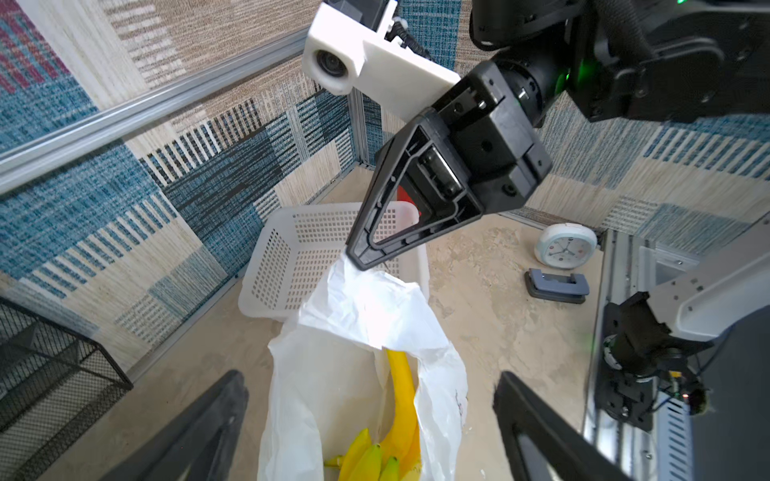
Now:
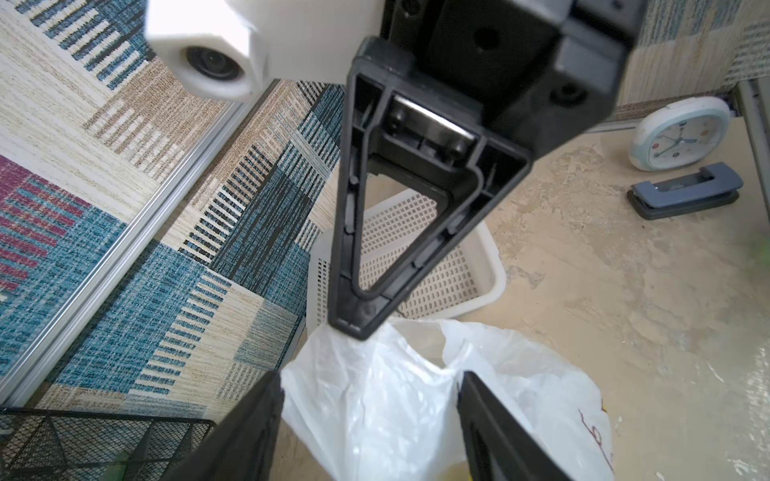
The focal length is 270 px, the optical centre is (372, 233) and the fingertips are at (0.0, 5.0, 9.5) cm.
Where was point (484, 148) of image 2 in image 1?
[464, 196]
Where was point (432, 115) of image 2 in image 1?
[446, 166]
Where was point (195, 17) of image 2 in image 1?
[340, 38]
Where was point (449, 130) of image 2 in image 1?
[451, 178]
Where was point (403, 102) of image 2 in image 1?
[435, 151]
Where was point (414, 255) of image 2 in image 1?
[405, 236]
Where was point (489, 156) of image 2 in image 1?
[464, 201]
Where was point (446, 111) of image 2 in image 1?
[454, 168]
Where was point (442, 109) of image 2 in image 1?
[452, 166]
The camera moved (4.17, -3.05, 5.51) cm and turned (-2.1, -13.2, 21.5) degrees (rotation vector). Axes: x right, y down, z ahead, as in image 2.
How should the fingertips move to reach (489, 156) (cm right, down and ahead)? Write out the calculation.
Same point in image 1: (464, 201)
Lens distortion: small, but non-square pixels can throw off triangulation
Estimated depth ≈ 8.5 cm
Right of the camera = (x - centre x) * depth / focal length = (489 - 372) * 8.5 / 270 = 3.7 cm
Down from the camera = (y - centre y) * depth / focal length = (156 - 233) * 8.5 / 270 = -2.4 cm
Offset = (right, down, depth) - fingertips = (3.7, -2.4, 8.5) - (0.0, 5.0, 9.5) = (3.7, -7.4, -1.0) cm
Would the fingertips close on that exact spot? no
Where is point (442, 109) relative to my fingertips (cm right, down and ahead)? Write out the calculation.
Same point in image 1: (452, 166)
Lens distortion: small, but non-square pixels can throw off triangulation
Estimated depth ≈ 8.1 cm
Right of the camera ≈ 2.1 cm
Down from the camera ≈ -3.5 cm
Offset = (right, down, depth) - fingertips = (2.1, -3.5, 8.1) - (0.0, 5.0, 9.5) = (2.1, -8.5, -1.4) cm
Would the fingertips close on that exact spot? no
